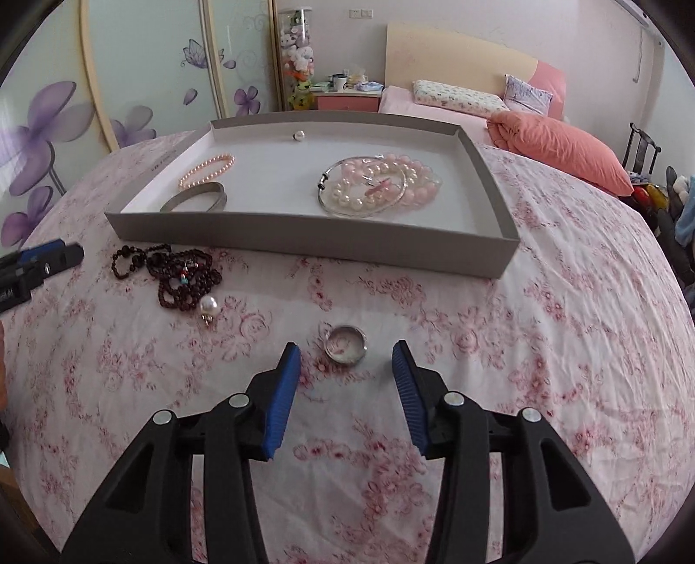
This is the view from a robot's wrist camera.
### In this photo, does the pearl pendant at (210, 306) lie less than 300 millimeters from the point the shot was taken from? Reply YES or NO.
YES

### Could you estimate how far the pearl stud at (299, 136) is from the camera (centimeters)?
Somewhere near 28.3 centimeters.

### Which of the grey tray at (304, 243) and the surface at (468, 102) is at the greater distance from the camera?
I think the surface at (468, 102).

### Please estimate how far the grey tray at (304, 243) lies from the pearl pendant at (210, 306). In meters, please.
They're about 0.067 meters apart.

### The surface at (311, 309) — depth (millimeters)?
Somewhere near 145 millimeters.

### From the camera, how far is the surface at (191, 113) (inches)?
40.4 inches or so.

